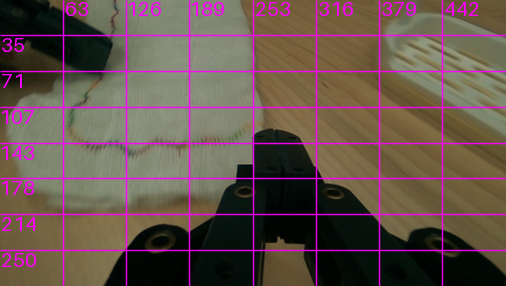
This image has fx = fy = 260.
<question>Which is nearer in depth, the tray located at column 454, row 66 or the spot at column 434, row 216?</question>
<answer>The spot at column 434, row 216 is the nearer one.</answer>
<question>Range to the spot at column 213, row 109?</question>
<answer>Estimated at 15.6 centimetres.</answer>
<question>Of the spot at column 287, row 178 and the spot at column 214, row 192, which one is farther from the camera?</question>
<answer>The spot at column 214, row 192, by depth.</answer>
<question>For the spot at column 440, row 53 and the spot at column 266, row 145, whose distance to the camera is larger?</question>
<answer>It would be the spot at column 440, row 53.</answer>
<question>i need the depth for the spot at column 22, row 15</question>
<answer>It's 15.0 centimetres away.</answer>
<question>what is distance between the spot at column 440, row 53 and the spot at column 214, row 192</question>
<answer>Approximately 18.1 centimetres.</answer>
